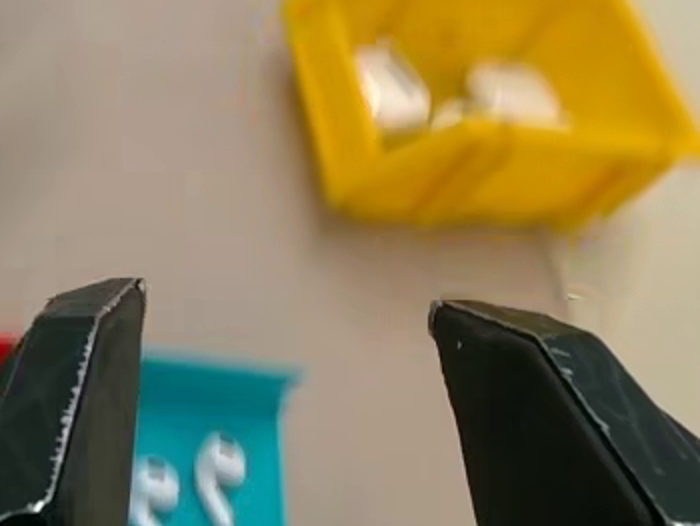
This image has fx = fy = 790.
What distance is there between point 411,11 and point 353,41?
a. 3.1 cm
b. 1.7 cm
a. 3.1 cm
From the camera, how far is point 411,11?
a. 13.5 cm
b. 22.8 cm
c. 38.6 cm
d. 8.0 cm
c. 38.6 cm
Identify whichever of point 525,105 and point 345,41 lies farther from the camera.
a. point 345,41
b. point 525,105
b. point 525,105
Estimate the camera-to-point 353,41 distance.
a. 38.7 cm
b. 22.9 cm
a. 38.7 cm
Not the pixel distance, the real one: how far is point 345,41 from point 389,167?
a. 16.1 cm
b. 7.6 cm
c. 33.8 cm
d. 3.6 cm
b. 7.6 cm
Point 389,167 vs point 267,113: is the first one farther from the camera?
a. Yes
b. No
b. No
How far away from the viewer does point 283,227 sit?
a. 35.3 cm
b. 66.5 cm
a. 35.3 cm
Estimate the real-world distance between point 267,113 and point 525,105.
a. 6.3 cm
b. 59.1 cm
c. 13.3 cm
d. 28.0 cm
c. 13.3 cm
